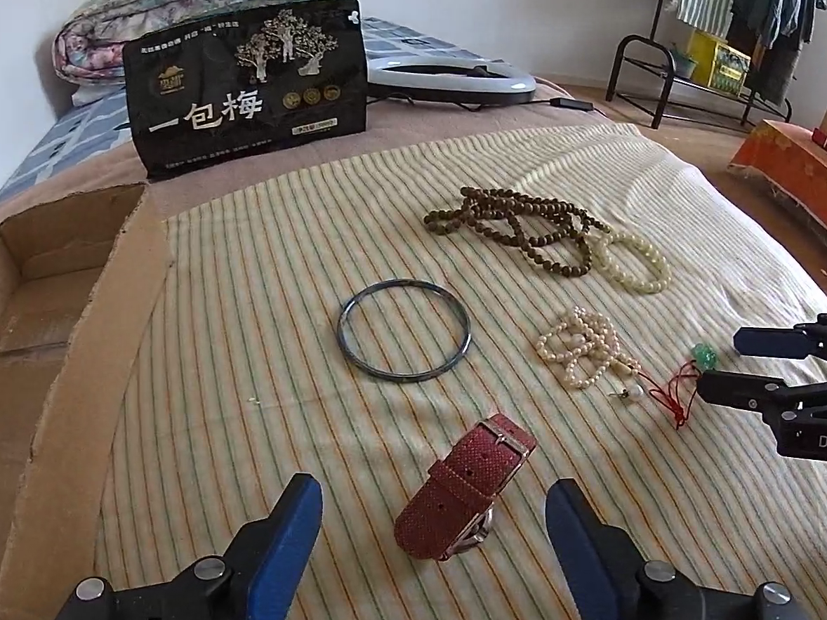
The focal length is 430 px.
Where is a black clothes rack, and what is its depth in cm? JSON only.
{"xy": [741, 100], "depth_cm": 154.0}
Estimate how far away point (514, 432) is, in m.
0.144
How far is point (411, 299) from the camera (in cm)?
24.1
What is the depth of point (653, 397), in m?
0.213
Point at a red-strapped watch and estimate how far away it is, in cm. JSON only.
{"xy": [445, 521], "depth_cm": 12.6}
